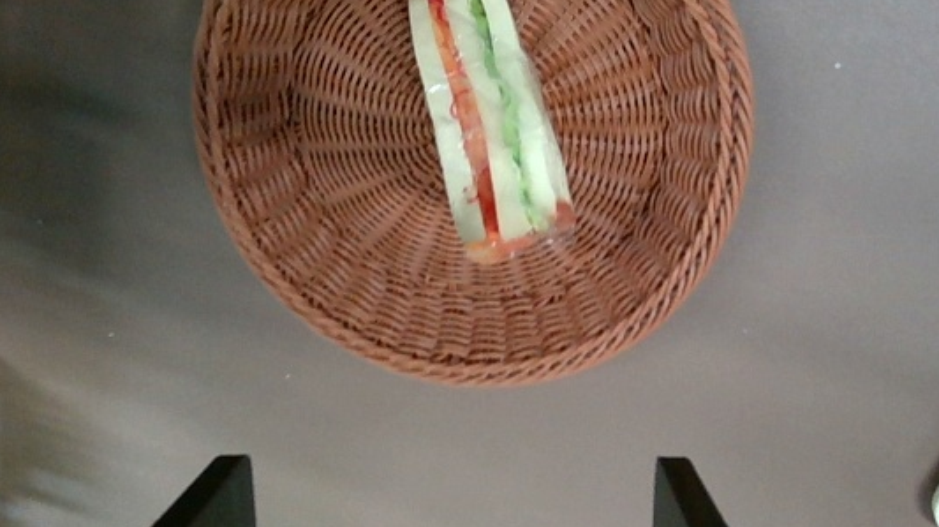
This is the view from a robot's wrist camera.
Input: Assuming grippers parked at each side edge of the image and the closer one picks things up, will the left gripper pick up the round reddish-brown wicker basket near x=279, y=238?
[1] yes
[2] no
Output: 1
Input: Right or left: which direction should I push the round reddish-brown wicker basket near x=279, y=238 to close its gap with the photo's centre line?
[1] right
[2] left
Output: 1
